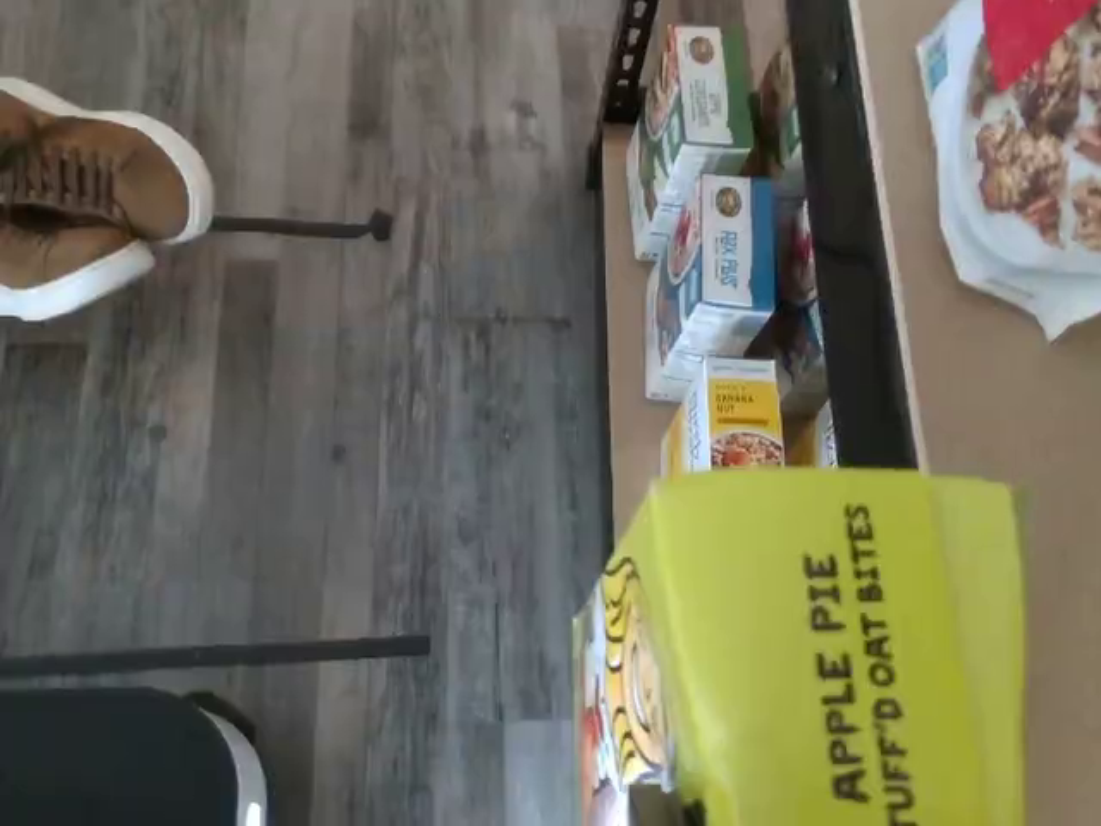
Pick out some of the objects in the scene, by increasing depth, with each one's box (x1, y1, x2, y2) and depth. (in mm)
1. granola bag: [917, 0, 1101, 339], 300 mm
2. black shelf: [587, 0, 917, 468], 350 mm
3. yellow and white box: [661, 356, 784, 477], 807 mm
4. blue and white box: [645, 174, 776, 401], 842 mm
5. green and white box: [626, 26, 753, 260], 898 mm
6. brown shoe: [0, 210, 155, 322], 915 mm
7. brown shoe: [0, 77, 213, 244], 919 mm

